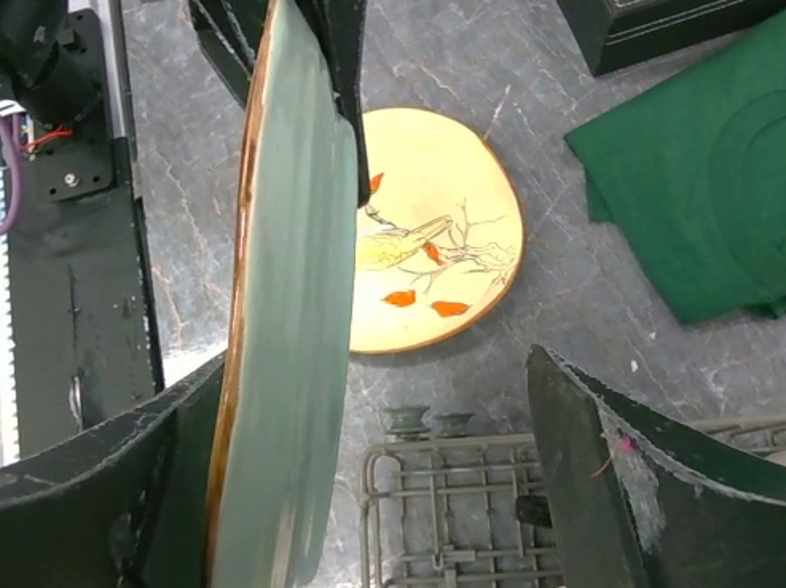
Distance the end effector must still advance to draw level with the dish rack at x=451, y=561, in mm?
Around 48 millimeters forward.
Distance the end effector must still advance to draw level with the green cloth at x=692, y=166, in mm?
Around 287 millimeters forward.
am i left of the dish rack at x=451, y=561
yep
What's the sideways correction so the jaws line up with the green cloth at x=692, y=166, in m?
Something like 0.227 meters right.
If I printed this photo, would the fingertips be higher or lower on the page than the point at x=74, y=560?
In the photo, the fingertips appear higher than the point at x=74, y=560.
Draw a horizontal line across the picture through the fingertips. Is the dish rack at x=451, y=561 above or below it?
The dish rack at x=451, y=561 appears below the fingertips in the picture.
